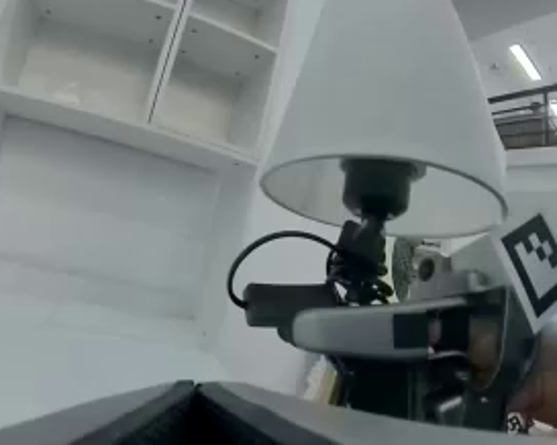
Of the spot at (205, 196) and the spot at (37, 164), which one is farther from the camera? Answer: The spot at (205, 196).
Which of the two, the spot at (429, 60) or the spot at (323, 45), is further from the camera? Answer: The spot at (323, 45).
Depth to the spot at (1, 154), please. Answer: 63.9 cm.
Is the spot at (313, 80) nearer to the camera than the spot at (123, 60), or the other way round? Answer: The spot at (313, 80).
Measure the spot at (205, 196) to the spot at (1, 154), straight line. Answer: 64.2 cm.
